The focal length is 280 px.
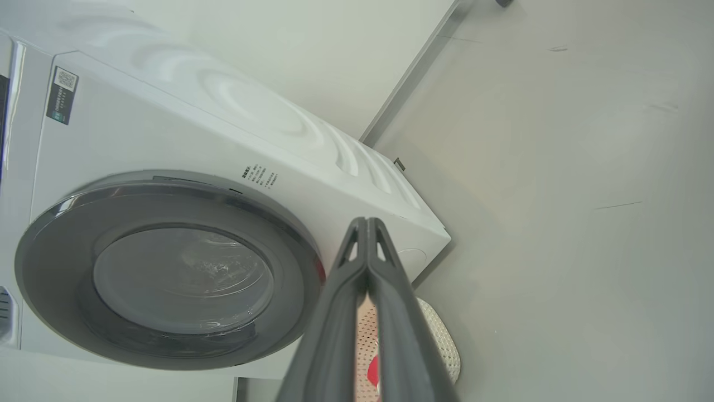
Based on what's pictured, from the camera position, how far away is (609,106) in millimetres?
404

